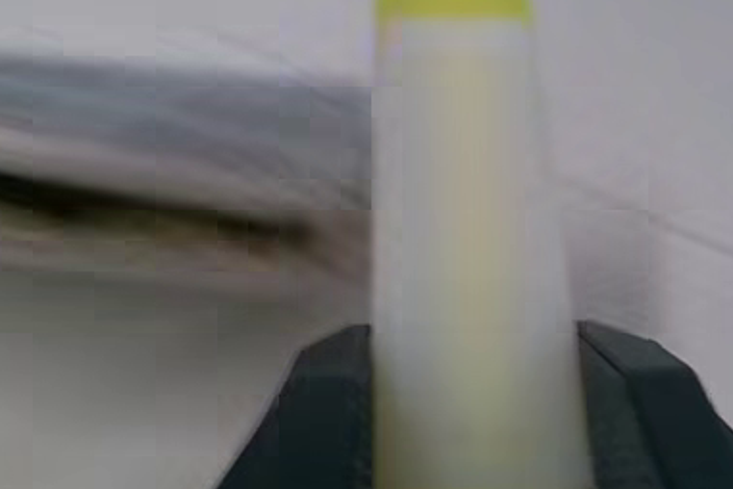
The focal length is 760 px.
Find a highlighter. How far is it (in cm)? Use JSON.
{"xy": [464, 224], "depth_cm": 9.4}
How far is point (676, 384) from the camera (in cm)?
7.3
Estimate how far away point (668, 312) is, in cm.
20.8
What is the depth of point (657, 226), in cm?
23.6
